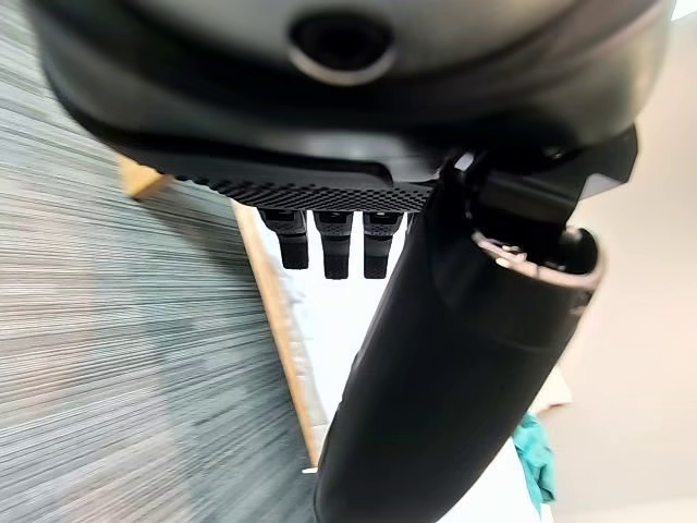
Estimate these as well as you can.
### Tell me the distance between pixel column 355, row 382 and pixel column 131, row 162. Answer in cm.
That's roughly 101.9 centimeters.

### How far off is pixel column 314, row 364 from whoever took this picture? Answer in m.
It's about 0.616 meters away.

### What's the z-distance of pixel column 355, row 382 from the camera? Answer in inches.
2.9 inches.

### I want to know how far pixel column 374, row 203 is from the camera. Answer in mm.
82 millimeters, roughly.

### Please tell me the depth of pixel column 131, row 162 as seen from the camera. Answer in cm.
The camera is 84.3 centimeters from pixel column 131, row 162.

